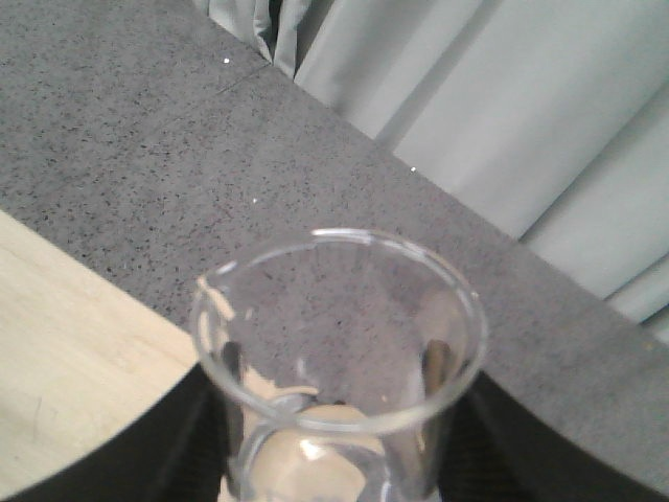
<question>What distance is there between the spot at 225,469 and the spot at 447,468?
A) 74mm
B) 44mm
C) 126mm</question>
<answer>B</answer>
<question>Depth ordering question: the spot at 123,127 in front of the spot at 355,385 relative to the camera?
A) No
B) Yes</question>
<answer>A</answer>
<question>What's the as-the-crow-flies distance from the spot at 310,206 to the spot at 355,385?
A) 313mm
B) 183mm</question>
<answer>A</answer>
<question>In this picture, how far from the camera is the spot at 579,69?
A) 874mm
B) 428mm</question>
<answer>B</answer>
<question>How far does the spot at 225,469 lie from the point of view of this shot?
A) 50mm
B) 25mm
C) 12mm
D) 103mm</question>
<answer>D</answer>
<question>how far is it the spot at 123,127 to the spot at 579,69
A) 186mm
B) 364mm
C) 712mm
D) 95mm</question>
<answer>B</answer>
